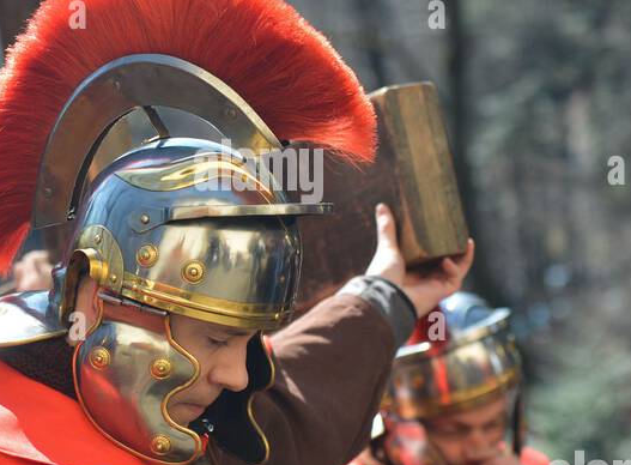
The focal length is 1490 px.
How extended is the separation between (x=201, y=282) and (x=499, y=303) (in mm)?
12451

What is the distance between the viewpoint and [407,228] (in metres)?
3.28

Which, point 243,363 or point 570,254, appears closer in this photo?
point 243,363

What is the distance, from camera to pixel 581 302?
29.7 meters

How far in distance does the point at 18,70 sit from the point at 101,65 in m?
0.16

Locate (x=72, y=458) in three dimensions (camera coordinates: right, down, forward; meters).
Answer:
(-0.40, 0.37, 2.43)

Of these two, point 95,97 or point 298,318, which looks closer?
point 95,97

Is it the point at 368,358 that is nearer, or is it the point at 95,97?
the point at 95,97

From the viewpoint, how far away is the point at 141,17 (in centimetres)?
261

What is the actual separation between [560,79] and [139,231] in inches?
1128

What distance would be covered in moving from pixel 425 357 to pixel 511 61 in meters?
27.3

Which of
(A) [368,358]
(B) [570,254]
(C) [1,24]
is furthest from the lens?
(B) [570,254]

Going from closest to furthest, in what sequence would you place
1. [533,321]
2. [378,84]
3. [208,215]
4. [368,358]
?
[208,215]
[368,358]
[378,84]
[533,321]

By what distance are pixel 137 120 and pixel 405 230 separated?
146 inches

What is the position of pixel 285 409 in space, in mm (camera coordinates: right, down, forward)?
(-62, 364, 3060)

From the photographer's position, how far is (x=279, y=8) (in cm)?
267

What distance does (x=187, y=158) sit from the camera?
8.33ft

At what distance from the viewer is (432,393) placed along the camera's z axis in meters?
4.13

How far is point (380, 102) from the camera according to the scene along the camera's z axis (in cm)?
327

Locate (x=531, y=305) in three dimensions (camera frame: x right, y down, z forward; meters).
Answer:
(4.35, 1.46, 30.21)

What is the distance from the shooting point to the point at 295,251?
2.54m

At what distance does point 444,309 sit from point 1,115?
1.86m

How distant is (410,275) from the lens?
334 cm
